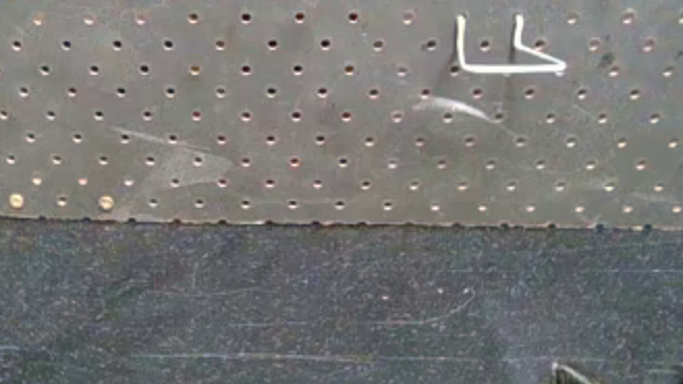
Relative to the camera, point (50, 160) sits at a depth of 347 millimeters.
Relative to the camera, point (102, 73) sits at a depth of 327 millimeters.
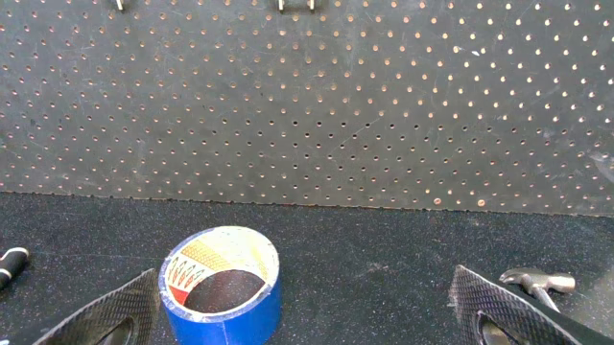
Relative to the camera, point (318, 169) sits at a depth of 359 millimeters.
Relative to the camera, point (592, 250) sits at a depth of 319 millimeters.
